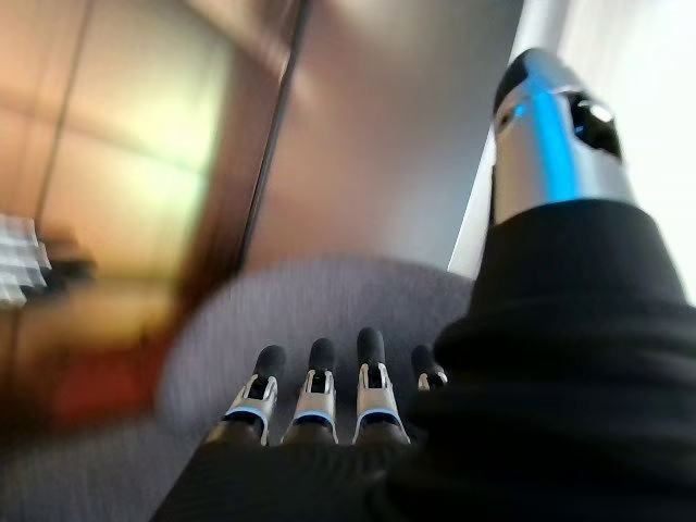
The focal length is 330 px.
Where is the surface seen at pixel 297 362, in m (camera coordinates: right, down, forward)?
(-0.107, 0.219, 0.752)

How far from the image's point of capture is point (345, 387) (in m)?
0.81

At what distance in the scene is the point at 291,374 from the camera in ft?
2.45

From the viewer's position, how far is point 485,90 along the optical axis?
0.91 metres

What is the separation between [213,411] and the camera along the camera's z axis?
0.61 meters

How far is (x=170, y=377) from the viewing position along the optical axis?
56.0cm

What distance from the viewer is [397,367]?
0.79m

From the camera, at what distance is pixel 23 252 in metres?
0.23

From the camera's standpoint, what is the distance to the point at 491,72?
90.8 centimetres

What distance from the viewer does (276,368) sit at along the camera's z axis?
136 millimetres
